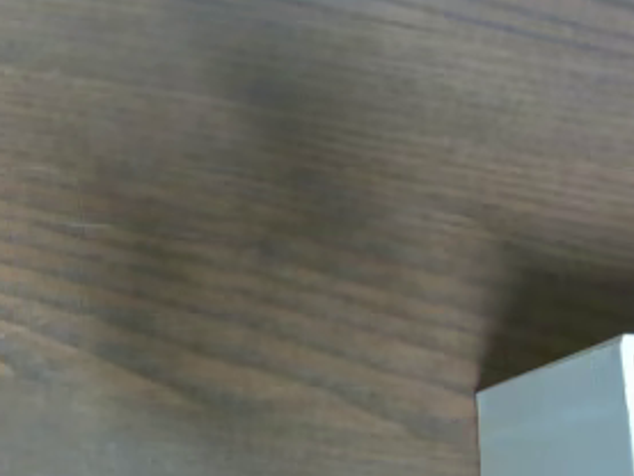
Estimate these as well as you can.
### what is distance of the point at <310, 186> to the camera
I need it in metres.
0.336 metres

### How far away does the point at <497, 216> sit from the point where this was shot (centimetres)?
34.8 centimetres

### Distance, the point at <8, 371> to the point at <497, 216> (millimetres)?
220 millimetres

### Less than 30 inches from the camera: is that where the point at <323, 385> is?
yes

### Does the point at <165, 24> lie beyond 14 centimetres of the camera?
yes

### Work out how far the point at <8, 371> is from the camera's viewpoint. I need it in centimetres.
28.2 centimetres

